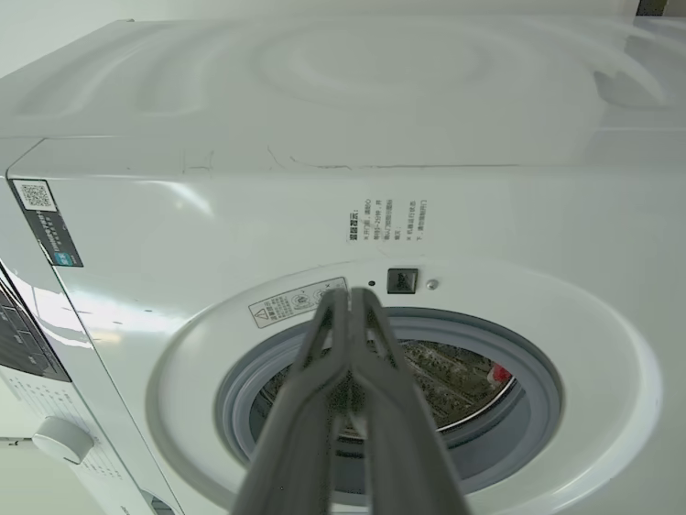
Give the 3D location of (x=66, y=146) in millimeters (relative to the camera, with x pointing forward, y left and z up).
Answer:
(297, 182, 73)

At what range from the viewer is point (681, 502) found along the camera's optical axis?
52.4 cm

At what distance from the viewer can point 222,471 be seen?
0.512 meters

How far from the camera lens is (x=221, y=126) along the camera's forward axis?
319 millimetres

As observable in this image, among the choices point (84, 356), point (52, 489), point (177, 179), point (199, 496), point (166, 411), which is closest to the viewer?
point (177, 179)

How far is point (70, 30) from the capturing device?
0.789 metres

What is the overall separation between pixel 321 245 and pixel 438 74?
0.238 meters

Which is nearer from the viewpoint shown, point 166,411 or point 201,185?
point 201,185

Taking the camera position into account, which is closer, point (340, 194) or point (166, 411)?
point (340, 194)

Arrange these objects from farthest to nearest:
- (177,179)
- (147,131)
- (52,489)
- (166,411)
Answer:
(52,489) > (166,411) > (147,131) > (177,179)

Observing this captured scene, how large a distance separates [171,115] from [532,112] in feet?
0.886

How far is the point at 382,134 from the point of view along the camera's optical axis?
12.02 inches

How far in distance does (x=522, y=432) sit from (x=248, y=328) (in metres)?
0.319

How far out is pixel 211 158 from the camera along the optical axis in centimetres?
27.8

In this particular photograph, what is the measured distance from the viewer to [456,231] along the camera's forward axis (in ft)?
0.945

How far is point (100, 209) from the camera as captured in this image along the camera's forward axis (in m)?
0.281

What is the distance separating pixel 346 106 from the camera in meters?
0.351

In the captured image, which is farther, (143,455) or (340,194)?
(143,455)

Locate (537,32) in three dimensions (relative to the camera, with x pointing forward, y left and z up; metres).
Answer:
(0.614, -0.262, 0.304)

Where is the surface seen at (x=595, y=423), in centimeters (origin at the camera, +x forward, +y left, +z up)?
(45.3, -26.1, -17.2)

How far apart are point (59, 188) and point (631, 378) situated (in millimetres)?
480

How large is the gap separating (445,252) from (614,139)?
13.4cm

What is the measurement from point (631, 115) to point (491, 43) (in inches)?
10.27
